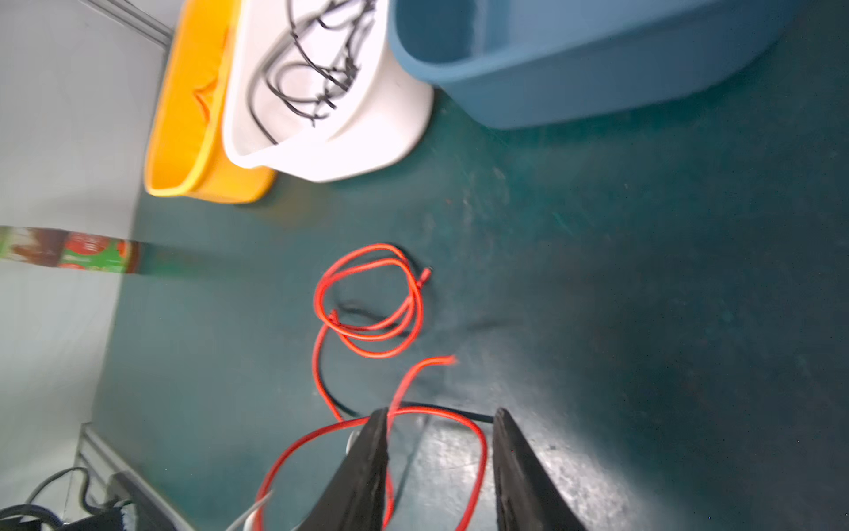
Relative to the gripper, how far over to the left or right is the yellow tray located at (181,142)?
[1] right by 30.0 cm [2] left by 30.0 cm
[2] left by 30.0 cm
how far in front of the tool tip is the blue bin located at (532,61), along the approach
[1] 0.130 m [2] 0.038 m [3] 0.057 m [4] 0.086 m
[3] 0.057 m
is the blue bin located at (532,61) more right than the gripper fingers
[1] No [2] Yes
[2] Yes
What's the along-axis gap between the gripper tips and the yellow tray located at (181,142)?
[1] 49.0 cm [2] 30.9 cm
[2] 30.9 cm
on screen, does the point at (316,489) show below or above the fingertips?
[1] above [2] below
[2] below
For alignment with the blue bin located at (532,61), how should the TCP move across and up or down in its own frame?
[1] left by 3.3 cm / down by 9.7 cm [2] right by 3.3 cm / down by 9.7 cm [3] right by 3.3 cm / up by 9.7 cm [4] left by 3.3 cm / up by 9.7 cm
[3] right by 3.3 cm / up by 9.7 cm
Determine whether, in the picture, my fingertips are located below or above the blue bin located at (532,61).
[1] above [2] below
[2] below
